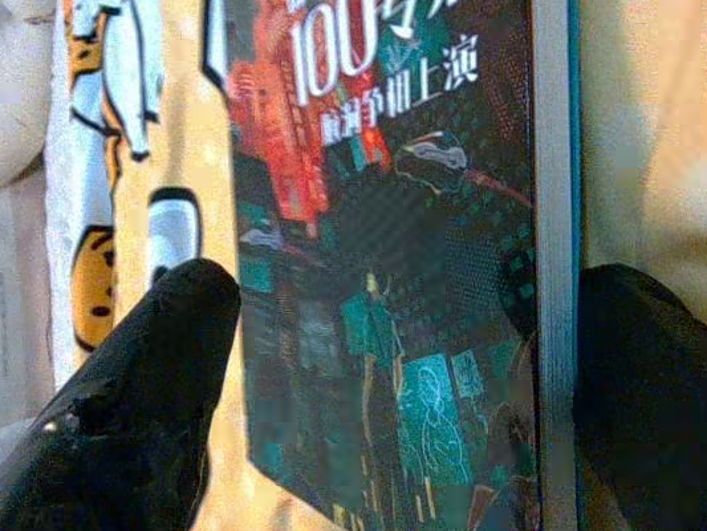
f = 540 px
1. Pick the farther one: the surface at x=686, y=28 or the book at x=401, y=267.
the book at x=401, y=267
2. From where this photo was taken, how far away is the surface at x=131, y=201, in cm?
approx. 35.5 cm
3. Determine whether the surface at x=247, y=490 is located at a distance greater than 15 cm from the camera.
yep
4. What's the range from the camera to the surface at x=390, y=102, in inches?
approx. 4.6 in
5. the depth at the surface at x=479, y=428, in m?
approx. 0.101 m
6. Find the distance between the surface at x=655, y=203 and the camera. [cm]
approx. 9.2 cm
